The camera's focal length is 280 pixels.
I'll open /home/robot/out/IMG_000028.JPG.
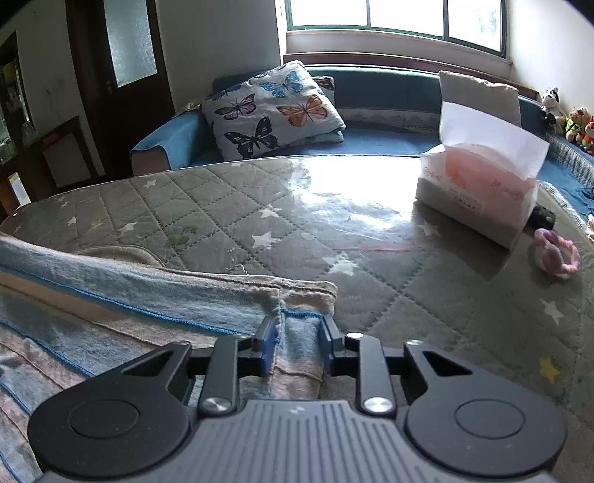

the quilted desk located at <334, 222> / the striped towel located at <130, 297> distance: 0.188 metres
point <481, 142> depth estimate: 0.218 metres
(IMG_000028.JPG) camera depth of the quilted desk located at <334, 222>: 0.258 metres
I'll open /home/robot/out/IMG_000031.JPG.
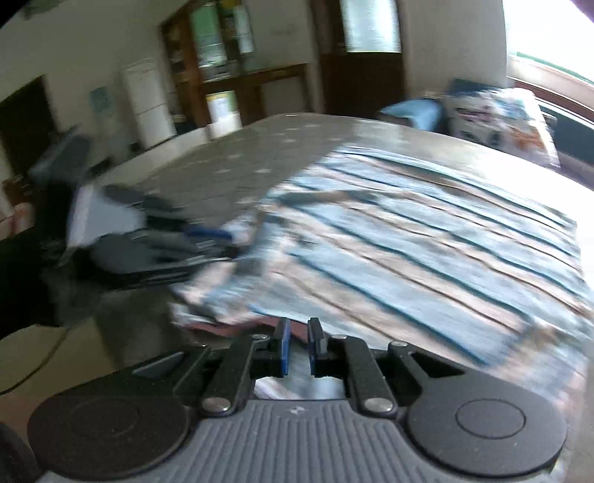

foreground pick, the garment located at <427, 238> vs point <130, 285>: point <130, 285>
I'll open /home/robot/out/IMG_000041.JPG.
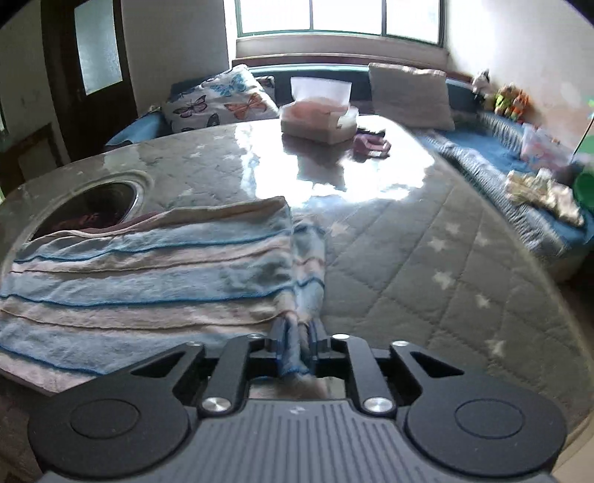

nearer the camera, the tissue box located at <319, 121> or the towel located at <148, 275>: the towel
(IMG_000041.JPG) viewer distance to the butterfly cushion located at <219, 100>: 1.374 metres
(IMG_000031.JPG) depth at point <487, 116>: 1.061 metres
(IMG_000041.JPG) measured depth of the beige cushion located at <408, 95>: 1.539 metres
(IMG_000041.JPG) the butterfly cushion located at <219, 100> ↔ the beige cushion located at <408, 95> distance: 1.239 metres
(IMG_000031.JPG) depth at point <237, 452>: 0.041 metres
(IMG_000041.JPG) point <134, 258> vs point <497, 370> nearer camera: point <497, 370>
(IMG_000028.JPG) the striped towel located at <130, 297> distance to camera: 0.174 metres
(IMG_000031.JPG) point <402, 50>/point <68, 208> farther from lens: point <402, 50>
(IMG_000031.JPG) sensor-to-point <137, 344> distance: 0.218 metres
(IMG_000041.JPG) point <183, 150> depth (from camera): 0.472 metres
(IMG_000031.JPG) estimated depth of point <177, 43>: 3.066 metres
